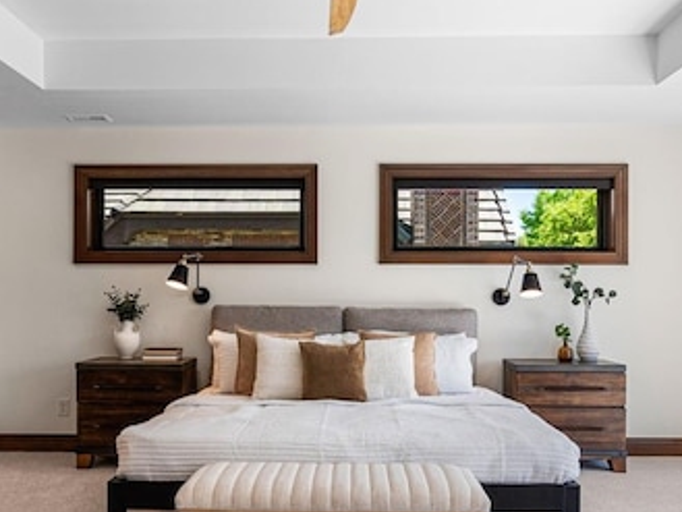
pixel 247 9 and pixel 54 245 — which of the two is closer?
pixel 247 9

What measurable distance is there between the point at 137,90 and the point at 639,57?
3.16m

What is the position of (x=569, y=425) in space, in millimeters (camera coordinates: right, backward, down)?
(1588, -4408, 1192)

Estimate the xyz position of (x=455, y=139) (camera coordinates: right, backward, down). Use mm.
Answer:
(878, -5080, -878)

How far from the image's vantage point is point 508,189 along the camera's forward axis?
5.15 m

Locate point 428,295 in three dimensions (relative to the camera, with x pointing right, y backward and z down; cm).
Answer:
(67, -498, 32)

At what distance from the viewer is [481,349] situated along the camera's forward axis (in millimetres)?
4946

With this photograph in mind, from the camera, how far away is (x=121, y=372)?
4.45 meters

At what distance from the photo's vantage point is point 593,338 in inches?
190

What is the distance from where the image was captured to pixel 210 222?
5192 mm

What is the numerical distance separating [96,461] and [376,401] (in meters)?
2.15

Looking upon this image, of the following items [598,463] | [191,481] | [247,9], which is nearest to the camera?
[191,481]

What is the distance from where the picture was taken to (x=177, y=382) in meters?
4.49

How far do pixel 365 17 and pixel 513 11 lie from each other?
0.84m

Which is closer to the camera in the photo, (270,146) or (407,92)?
(407,92)

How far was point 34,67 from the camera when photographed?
411cm

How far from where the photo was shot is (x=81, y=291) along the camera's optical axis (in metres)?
5.04

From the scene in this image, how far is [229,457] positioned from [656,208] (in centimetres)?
386

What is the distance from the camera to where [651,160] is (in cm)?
505

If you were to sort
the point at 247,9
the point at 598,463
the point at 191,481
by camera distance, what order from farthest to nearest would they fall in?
the point at 598,463
the point at 247,9
the point at 191,481

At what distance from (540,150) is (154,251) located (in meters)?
3.10

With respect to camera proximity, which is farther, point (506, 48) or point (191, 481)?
point (506, 48)

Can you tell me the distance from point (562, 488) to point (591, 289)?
2.55 metres
